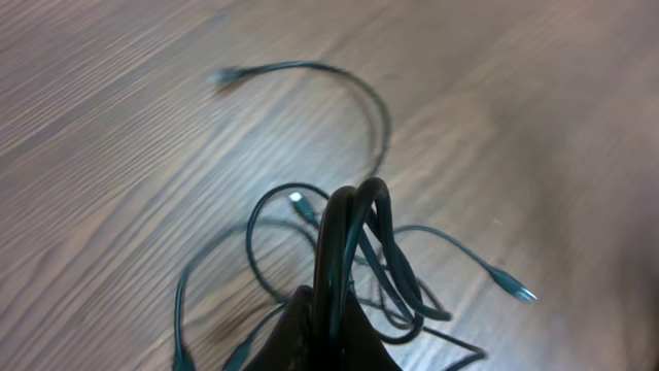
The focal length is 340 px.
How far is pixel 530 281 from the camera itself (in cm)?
34.7

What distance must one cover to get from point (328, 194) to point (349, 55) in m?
0.153

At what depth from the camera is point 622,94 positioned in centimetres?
40.8

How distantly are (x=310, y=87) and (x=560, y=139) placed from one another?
0.292m

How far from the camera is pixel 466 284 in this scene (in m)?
0.335

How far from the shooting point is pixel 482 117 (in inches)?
14.60

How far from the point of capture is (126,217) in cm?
29.6

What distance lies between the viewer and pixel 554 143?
380 mm

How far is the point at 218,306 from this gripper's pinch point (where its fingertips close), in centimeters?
23.5

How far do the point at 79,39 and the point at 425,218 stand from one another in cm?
37.9

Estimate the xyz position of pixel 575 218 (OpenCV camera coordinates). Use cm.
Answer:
(27.1, 3.6, 36.7)

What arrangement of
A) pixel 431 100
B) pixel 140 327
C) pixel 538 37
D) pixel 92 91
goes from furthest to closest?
pixel 538 37 > pixel 431 100 > pixel 92 91 > pixel 140 327

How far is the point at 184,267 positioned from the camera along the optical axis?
297 mm

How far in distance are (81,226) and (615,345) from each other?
21.13 inches

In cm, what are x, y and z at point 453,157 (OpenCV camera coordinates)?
(13.2, -3.1, 35.7)

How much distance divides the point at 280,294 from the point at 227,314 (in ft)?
0.163

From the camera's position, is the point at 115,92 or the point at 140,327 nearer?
the point at 140,327

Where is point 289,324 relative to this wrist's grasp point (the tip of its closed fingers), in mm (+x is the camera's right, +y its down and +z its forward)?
(-8, -5, -25)

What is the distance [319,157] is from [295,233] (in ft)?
0.258

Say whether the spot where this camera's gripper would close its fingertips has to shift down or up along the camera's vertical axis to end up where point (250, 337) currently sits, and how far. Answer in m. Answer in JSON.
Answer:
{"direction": "down", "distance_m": 0.101}

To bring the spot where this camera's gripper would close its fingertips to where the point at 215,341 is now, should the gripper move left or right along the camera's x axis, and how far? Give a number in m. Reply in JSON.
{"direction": "left", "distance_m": 0.099}

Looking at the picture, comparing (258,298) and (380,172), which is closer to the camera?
(258,298)

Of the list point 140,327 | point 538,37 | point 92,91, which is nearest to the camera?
point 140,327

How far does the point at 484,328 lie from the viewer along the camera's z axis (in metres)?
0.330

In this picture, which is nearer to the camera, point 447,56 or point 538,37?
point 447,56

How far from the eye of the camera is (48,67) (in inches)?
12.12

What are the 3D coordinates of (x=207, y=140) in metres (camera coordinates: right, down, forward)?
(-0.117, -0.043, 0.319)
